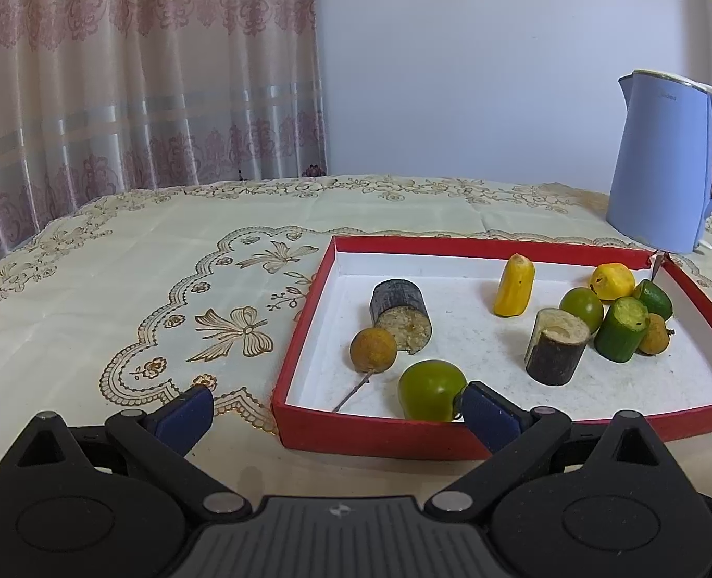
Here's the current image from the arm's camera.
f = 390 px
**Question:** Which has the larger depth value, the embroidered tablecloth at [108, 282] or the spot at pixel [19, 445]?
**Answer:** embroidered tablecloth at [108, 282]

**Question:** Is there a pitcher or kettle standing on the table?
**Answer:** Yes, there is.

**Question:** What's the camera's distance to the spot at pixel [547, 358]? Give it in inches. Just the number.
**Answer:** 7.8

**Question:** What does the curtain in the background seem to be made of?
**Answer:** It seems to be made of a shiny woven fabric.

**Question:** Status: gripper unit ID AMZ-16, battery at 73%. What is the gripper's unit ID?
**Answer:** It's AMZ-16.

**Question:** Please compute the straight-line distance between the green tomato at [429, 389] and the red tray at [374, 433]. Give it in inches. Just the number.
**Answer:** 1.3

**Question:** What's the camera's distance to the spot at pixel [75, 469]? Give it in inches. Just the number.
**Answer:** 2.1

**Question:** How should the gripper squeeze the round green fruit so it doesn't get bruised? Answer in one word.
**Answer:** Gently

